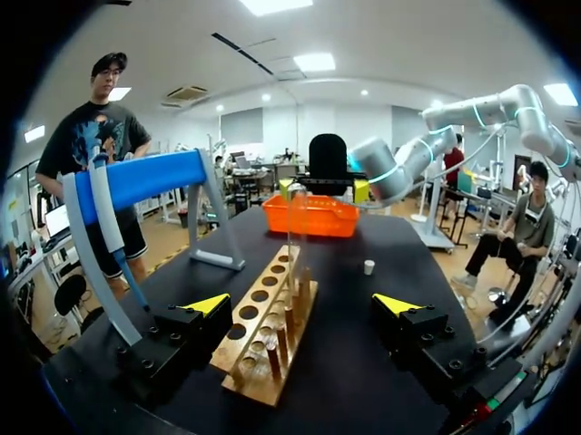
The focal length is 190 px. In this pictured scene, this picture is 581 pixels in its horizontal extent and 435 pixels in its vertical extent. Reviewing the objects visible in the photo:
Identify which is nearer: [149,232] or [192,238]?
[192,238]

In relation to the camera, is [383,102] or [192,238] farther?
[383,102]

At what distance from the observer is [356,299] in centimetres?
32.2

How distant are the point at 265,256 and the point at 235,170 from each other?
209.3cm

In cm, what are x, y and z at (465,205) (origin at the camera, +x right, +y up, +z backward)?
(350.0, 45.6, -294.4)

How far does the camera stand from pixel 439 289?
314 millimetres

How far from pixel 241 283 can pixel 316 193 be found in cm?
23.0

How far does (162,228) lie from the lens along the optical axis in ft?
8.675

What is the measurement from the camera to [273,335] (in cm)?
24.0

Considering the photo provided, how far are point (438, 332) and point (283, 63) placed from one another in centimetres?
361.1

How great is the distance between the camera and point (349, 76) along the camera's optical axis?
9.190 feet

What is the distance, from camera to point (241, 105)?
4.441 m

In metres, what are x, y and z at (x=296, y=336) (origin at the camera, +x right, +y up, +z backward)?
(-0.004, -0.153, -0.238)

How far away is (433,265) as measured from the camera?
400mm

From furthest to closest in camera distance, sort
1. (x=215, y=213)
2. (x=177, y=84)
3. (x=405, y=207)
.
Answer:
(x=405, y=207) → (x=177, y=84) → (x=215, y=213)

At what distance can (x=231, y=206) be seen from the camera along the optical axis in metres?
2.586

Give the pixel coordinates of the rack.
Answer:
(264, 331)

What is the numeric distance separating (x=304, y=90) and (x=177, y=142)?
11.622ft
